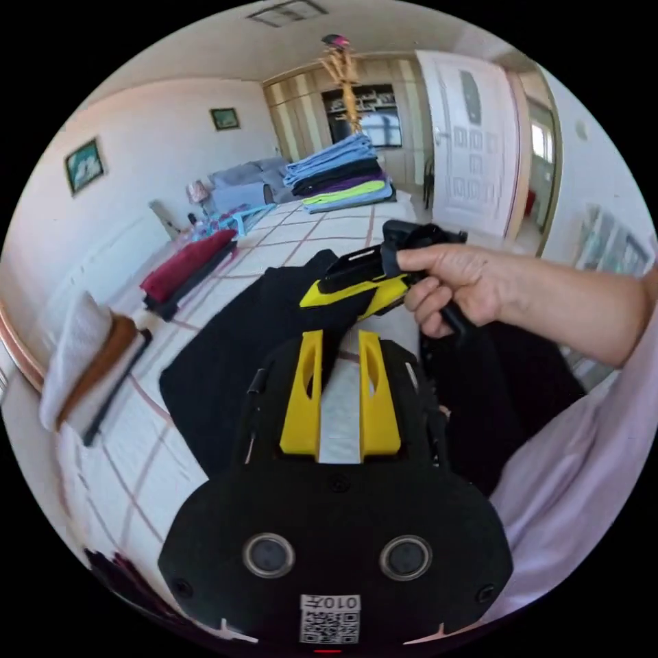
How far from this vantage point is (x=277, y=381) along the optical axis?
0.09 metres

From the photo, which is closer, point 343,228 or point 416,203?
point 343,228

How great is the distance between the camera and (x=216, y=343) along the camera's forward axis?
0.975ft

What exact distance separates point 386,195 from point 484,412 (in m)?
0.94

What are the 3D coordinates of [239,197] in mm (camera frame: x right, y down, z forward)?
(-1148, -1728, 1884)

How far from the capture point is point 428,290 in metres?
0.16

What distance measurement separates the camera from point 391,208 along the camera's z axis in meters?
0.73

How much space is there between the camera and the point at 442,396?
30.2 cm

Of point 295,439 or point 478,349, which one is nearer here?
point 295,439

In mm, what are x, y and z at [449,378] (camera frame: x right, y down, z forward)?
(215, 77, 306)

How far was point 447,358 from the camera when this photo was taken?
1.081ft

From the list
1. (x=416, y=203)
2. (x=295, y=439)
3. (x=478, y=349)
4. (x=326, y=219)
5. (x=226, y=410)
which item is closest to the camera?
(x=295, y=439)

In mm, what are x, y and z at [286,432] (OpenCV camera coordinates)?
(-17, 37, 66)

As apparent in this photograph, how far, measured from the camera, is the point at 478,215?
1.75 meters

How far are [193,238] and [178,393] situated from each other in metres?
1.14

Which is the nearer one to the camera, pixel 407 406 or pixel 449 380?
pixel 407 406

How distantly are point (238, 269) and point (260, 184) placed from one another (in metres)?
1.99

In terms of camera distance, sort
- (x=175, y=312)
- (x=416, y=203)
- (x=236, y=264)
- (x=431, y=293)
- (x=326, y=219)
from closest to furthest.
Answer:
(x=431, y=293)
(x=175, y=312)
(x=236, y=264)
(x=326, y=219)
(x=416, y=203)

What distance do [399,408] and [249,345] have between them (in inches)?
10.81

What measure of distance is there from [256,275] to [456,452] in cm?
62.1

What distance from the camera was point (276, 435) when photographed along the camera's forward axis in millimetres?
65

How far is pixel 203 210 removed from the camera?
2009 millimetres
